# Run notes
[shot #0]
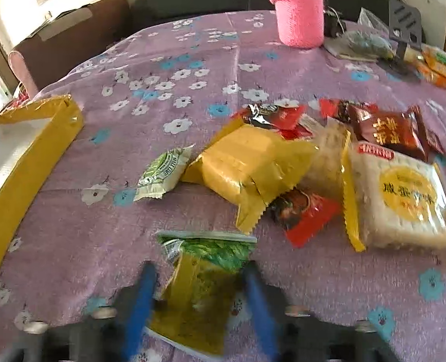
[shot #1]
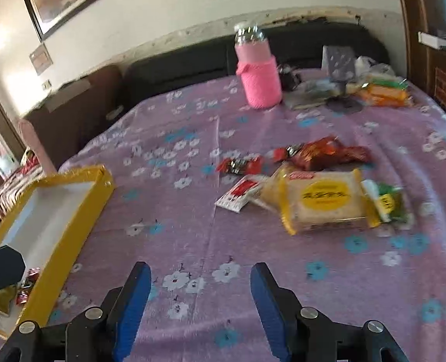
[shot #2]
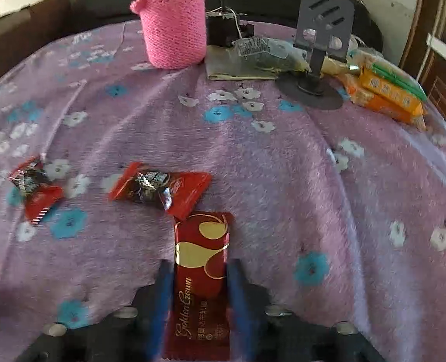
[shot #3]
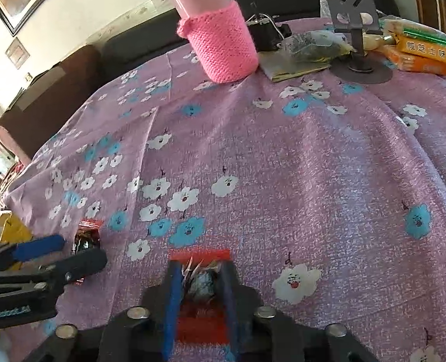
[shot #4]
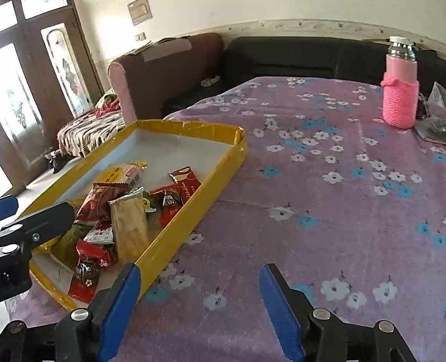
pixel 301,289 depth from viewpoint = 18.0cm.
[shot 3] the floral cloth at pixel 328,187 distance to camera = 14.7cm.
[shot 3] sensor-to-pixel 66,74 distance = 123.3cm.
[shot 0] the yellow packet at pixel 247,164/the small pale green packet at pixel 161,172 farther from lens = The small pale green packet.
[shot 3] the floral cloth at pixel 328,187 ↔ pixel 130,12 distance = 178.6cm.
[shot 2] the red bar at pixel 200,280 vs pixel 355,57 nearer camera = The red bar at pixel 200,280.
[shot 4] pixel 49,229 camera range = 10.5cm.
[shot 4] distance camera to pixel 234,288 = 19.2cm.
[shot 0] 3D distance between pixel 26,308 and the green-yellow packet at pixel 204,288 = 14.2cm.
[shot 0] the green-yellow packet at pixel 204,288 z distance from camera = 10.0cm.
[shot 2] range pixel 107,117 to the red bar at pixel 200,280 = 17.7cm.
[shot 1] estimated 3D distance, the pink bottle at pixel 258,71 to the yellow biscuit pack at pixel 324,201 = 32.1cm.
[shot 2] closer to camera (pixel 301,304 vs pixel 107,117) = Pixel 301,304.
